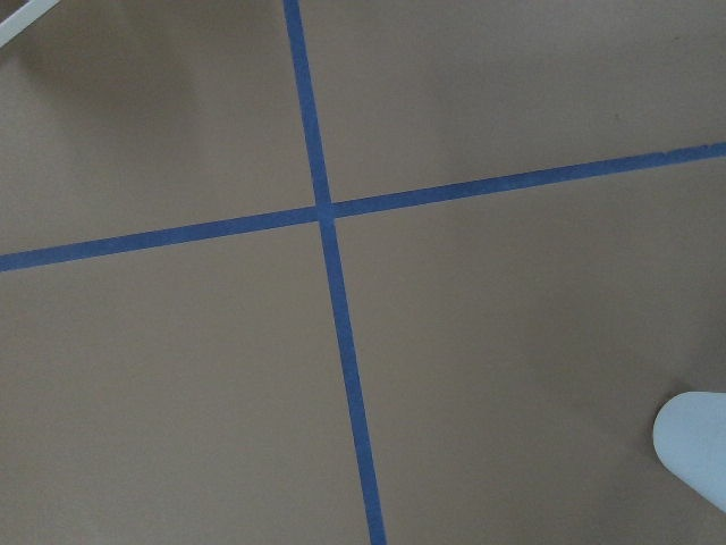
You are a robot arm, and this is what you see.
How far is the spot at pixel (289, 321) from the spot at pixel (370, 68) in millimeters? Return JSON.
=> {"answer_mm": 170}
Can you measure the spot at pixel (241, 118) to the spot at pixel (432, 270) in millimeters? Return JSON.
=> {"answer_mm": 154}
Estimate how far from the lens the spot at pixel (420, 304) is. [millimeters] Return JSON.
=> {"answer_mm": 341}
